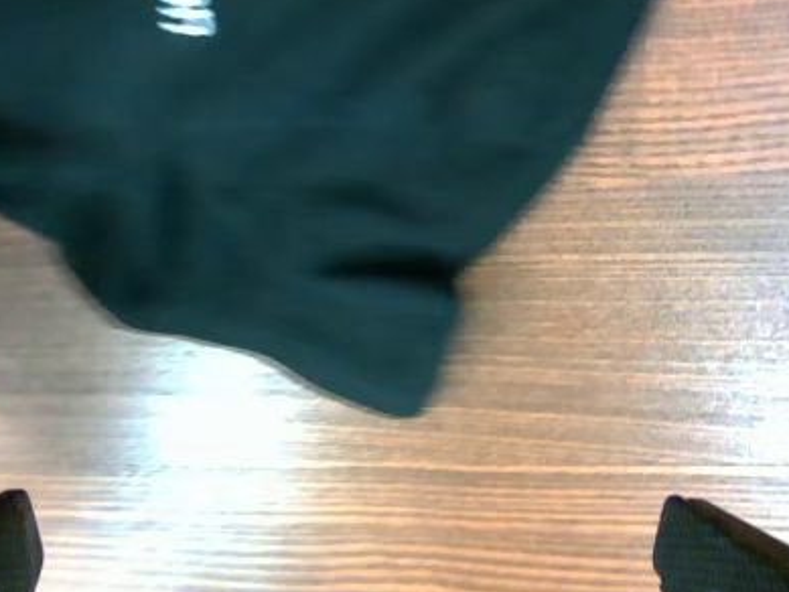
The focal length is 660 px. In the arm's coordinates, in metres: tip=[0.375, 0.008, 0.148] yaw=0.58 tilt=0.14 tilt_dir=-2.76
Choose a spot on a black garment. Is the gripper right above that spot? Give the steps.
Black garment: pixel (270, 171)
Where the gripper would land: (425, 211)
Gap right in the image ≈ -0.058 m
Gap up in the image ≈ 0.013 m
Image right, in the arm's axes = (cos(yaw), sin(yaw)) = (cos(0.58), sin(0.58)) = (0.836, 0.548)
Image up, in the arm's axes = (-sin(yaw), cos(yaw)) = (-0.548, 0.836)
Move = gap right × image right + gap up × image up = -0.058 × (0.836, 0.548) + 0.013 × (-0.548, 0.836) = (-0.056, -0.021) m
Goal = tip + move = (0.375, 0.008) + (-0.056, -0.021) = (0.319, -0.013) m
Length of the move = √((-0.056)² + (-0.021)²) = 0.060 m
Lined up (within 0.02 m)? 0.060 ≥ 0.02, so no
